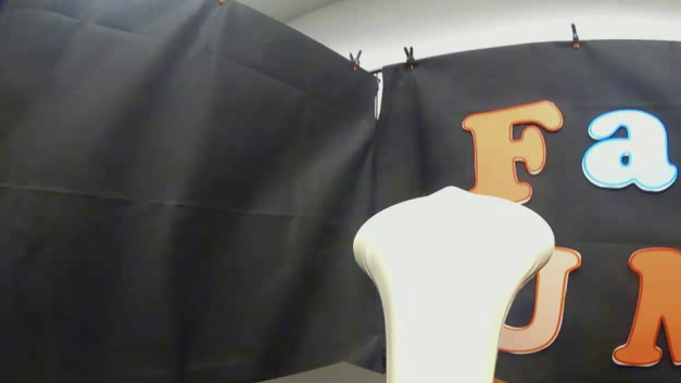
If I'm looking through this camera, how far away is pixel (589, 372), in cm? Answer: 57.5
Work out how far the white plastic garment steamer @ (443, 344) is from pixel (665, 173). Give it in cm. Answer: 89.0
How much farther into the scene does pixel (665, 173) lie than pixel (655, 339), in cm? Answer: 9.7
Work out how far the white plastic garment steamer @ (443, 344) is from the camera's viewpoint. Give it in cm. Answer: 10.4
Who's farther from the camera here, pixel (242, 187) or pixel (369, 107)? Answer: pixel (369, 107)
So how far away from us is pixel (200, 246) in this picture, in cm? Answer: 72.8
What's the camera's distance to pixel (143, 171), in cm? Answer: 65.1
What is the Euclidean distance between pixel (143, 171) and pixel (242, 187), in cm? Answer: 25.1
